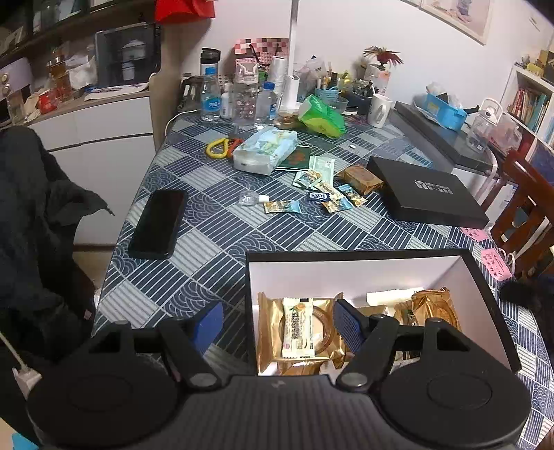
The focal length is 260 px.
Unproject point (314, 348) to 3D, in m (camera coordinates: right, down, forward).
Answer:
(0.038, 0.107, 0.245)

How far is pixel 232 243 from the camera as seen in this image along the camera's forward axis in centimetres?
41.1

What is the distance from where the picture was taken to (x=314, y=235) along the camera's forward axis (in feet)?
1.46

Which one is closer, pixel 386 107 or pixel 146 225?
pixel 146 225

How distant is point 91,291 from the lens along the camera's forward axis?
0.47m

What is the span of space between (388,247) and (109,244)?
127.5cm

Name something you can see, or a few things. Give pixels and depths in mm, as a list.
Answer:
- open box [353, 273]: 297 mm

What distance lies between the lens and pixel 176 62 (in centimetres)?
80.4

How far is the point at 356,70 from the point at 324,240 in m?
1.01

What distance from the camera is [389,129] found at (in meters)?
0.89

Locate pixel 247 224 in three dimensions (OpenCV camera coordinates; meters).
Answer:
(-0.053, -0.031, 0.444)

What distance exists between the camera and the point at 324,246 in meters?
0.43

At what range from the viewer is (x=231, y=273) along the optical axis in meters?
0.37

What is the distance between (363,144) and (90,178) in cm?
103.0

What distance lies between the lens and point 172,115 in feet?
2.86

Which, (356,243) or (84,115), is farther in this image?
(84,115)

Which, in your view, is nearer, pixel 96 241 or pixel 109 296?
pixel 109 296

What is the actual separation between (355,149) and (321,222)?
366 millimetres
